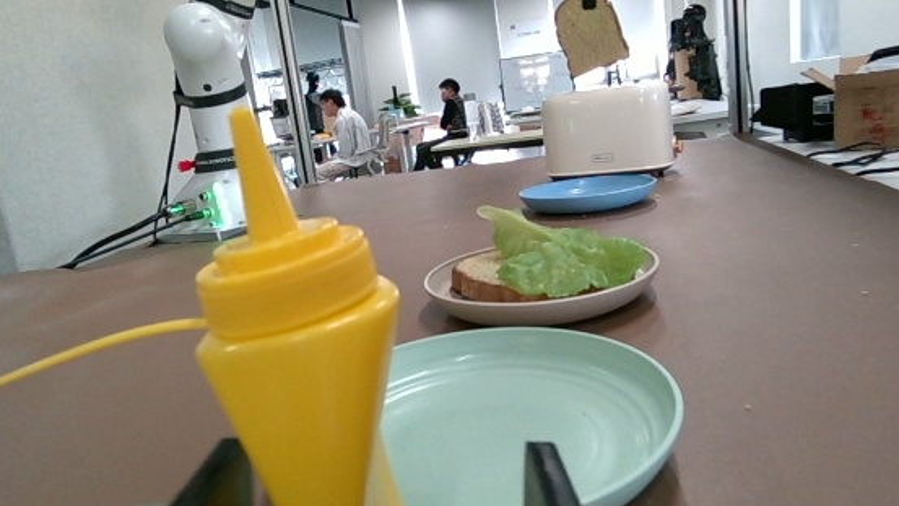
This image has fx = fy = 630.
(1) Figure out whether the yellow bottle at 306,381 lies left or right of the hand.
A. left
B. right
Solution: A. left
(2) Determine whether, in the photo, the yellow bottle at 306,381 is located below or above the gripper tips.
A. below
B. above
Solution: B. above
